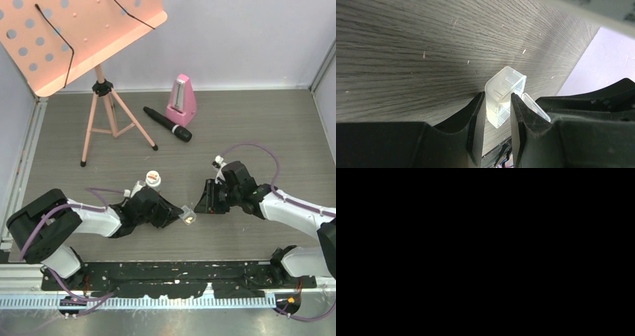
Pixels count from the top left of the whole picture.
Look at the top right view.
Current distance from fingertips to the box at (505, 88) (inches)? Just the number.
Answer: 0.6
